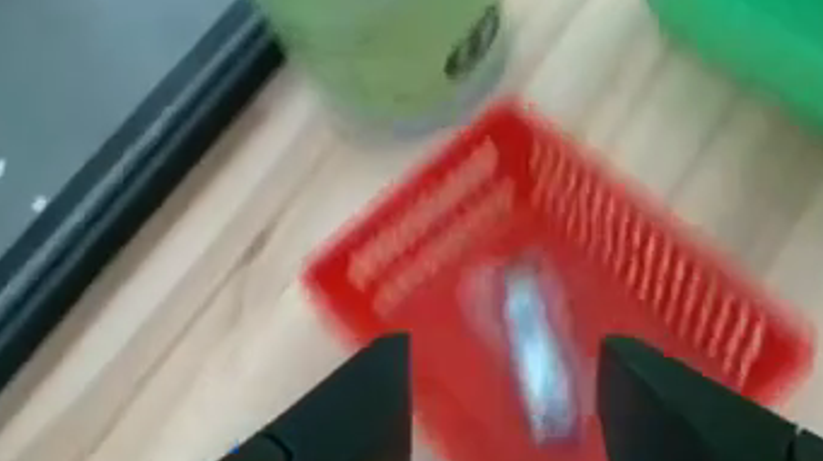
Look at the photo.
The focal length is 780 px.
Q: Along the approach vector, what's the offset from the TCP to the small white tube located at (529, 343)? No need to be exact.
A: Approx. 0.18 m
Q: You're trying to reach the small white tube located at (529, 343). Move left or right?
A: Right
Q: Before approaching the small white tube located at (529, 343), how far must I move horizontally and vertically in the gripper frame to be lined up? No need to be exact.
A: Right 0.03 m, then down 0.09 m
